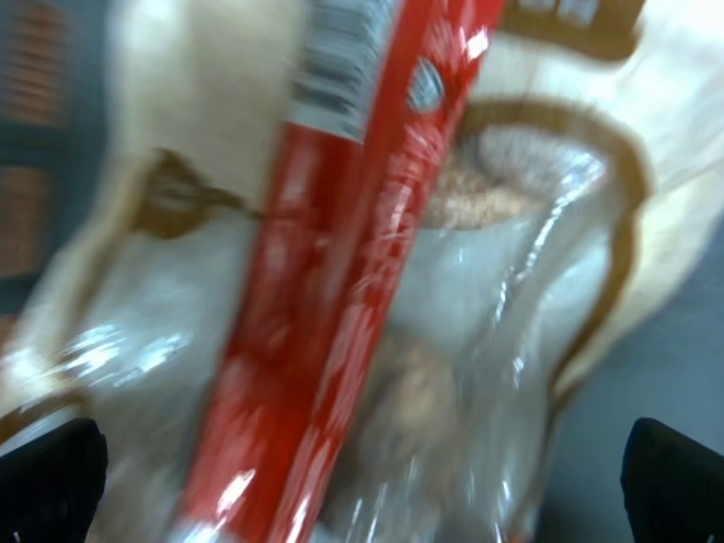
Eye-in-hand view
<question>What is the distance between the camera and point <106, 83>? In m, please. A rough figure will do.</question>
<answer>About 0.12 m.</answer>
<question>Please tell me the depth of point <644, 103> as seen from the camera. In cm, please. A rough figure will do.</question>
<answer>Looks like 10 cm.</answer>
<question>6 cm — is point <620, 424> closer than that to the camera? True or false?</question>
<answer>False.</answer>
